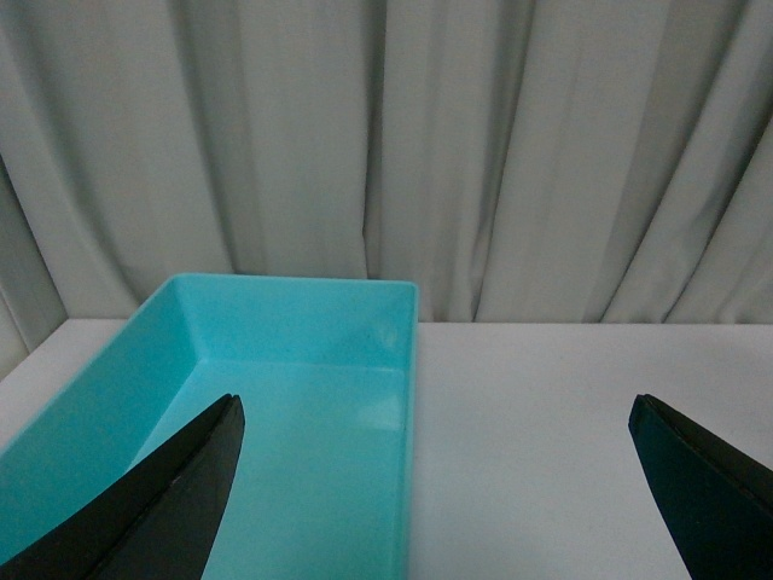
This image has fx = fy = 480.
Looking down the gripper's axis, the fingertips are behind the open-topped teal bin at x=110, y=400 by 20.5cm.
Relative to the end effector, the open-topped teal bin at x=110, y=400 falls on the left.
